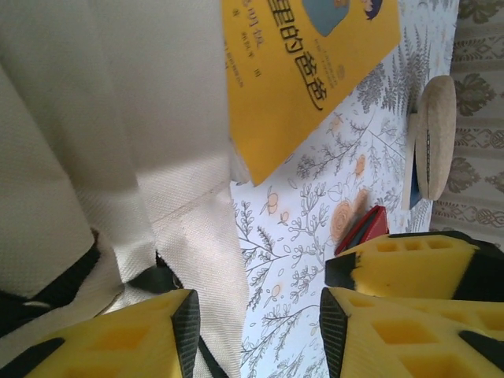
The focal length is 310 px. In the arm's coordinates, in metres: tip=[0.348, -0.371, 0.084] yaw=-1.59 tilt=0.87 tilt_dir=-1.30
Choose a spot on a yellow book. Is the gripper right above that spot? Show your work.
Yellow book: at (298, 54)
Where the gripper would land: (171, 257)
Gap right in the picture: about 0.083 m
Gap up in the picture: about 0.088 m
Picture right, in the arm's axes = (cos(yaw), sin(yaw)) = (cos(-1.59), sin(-1.59)) = (-0.019, -1.000)
Picture up, in the arm's axes = (-sin(yaw), cos(yaw)) = (1.000, -0.019)
Move = gap right * picture right + gap up * picture up = 0.083 * (-0.019, -1.000) + 0.088 * (1.000, -0.019) = (0.086, -0.085) m
New position = tip + move = (0.348, -0.371) + (0.086, -0.085) = (0.434, -0.456) m
Distance to move = sqrt(0.086^2 + (-0.085)^2) = 0.121 m
Lined up (within 0.02 m)? 0.121 >= 0.02, so no
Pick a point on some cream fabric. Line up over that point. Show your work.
Cream fabric: at (118, 80)
Where the gripper would land: (171, 257)
Gap right in the picture: about -0.016 m
Gap up in the picture: about 0.067 m
Picture right, in the arm's axes = (cos(yaw), sin(yaw)) = (cos(-1.59), sin(-1.59)) = (-0.019, -1.000)
Picture up, in the arm's axes = (-sin(yaw), cos(yaw)) = (1.000, -0.019)
Move = gap right * picture right + gap up * picture up = -0.016 * (-0.019, -1.000) + 0.067 * (1.000, -0.019) = (0.067, 0.015) m
New position = tip + move = (0.348, -0.371) + (0.067, 0.015) = (0.415, -0.356) m
Distance to move = sqrt(0.067^2 + 0.015^2) = 0.069 m
Already lined up (within 0.02 m)? 0.069 >= 0.02, so no
